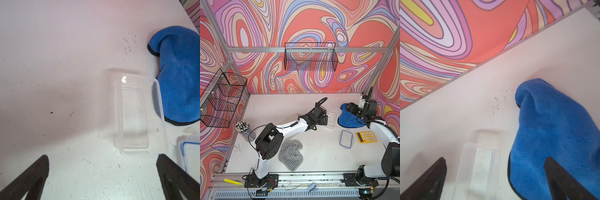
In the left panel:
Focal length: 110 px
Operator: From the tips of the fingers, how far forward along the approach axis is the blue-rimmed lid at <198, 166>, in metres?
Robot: 0.089
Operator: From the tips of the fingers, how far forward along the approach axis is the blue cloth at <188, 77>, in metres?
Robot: 0.193
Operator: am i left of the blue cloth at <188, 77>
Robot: Yes.
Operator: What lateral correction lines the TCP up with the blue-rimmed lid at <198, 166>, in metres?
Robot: right: 0.204
